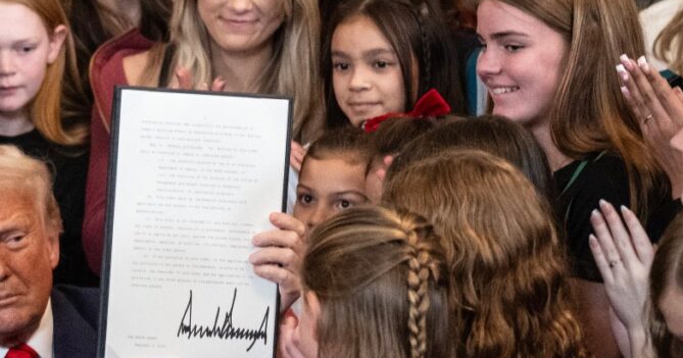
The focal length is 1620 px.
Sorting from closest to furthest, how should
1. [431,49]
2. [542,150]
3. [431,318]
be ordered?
[431,318] < [542,150] < [431,49]

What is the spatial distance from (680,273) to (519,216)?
38 centimetres

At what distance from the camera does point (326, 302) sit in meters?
2.92

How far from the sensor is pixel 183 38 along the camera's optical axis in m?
4.93

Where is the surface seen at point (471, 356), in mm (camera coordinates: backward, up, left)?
(-3037, -331, -242)

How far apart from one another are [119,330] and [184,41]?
5.62ft

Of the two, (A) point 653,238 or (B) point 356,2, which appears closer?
(A) point 653,238

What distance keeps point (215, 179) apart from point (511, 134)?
670mm

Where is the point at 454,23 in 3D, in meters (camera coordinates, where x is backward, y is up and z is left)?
(-5.26, 0.50, -0.37)

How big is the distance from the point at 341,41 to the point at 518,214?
1692 millimetres

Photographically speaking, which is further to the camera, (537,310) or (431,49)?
(431,49)

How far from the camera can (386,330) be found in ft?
9.38

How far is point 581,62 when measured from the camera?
3.90 m

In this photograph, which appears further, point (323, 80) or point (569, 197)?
point (323, 80)

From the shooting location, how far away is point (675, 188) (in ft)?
11.8

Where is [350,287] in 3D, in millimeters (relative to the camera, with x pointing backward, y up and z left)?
(-2883, -192, -16)

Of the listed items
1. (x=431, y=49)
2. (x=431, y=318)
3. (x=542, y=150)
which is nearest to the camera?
(x=431, y=318)

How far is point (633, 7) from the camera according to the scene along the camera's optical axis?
401 centimetres

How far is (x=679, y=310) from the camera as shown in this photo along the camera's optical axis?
290 centimetres

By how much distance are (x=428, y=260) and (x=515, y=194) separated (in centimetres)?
36

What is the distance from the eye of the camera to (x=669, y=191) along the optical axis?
376 centimetres

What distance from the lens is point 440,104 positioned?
419cm

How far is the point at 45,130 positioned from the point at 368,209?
2229 millimetres
